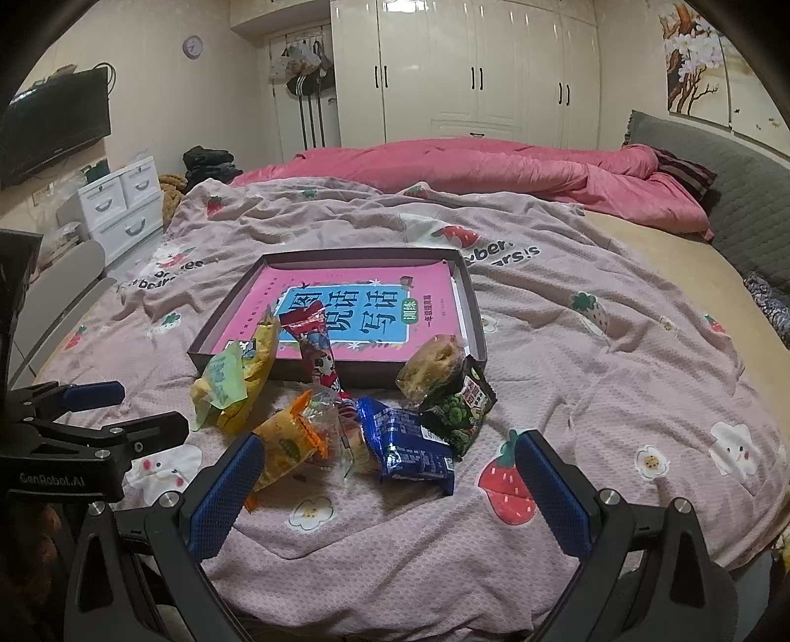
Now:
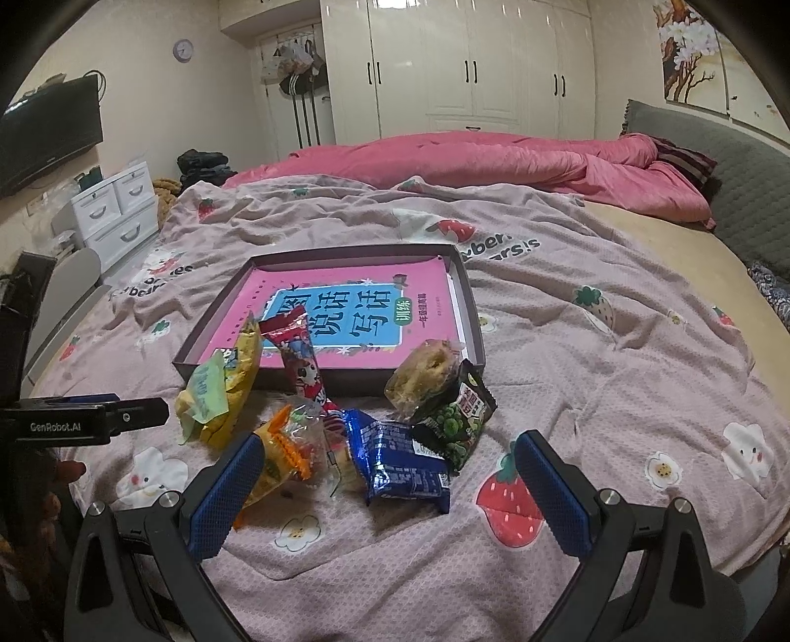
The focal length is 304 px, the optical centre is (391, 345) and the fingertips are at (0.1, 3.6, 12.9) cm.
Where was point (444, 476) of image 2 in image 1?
[449, 460]
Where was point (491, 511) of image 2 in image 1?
[492, 492]
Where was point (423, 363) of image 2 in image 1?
[432, 356]
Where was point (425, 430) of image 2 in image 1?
[433, 417]
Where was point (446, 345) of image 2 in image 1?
[453, 340]
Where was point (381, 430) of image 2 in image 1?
[393, 415]
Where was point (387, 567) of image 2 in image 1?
[396, 543]
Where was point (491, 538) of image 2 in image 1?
[492, 516]
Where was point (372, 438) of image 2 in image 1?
[385, 423]
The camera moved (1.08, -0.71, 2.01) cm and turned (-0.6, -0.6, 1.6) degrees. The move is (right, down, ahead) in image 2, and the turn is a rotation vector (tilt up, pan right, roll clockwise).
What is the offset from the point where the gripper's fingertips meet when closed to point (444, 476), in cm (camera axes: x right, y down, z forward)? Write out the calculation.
In image 1: (449, 460)
Lens distortion: too large to triangulate
Depth by eye ≈ 18.3 cm
Right of the camera ≈ 3.5 cm
Down from the camera ≈ 8.5 cm
From the fingertips = (right, down, depth) - fingertips = (3.5, 8.5, 18.3) - (0.1, 3.6, 12.9) = (3.4, 4.9, 5.4) cm
Would closing now pinch that exact spot? no
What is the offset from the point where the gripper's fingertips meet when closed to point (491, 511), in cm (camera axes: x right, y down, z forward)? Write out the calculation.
In image 1: (492, 492)
Lens distortion: too large to triangulate
Depth by eye ≈ 16.0 cm
Right of the camera ≈ 6.2 cm
Down from the camera ≈ 10.2 cm
From the fingertips = (right, down, depth) - fingertips = (6.2, 10.2, 16.0) - (0.1, 3.6, 12.9) = (6.1, 6.6, 3.1) cm
Would closing now pinch that exact spot? no
